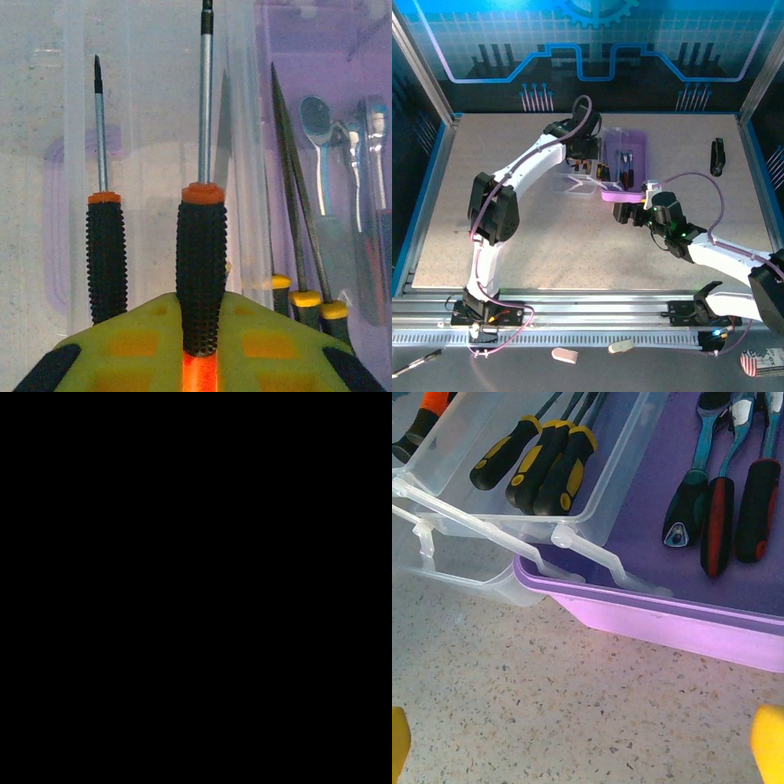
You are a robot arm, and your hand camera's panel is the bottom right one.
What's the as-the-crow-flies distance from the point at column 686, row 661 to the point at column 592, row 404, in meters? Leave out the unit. 0.165
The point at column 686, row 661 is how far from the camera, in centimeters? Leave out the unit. 19.4
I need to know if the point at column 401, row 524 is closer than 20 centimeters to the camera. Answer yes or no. No
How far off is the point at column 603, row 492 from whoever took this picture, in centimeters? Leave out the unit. 14.5
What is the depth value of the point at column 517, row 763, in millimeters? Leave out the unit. 202
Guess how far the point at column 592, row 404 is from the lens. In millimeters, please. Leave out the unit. 215
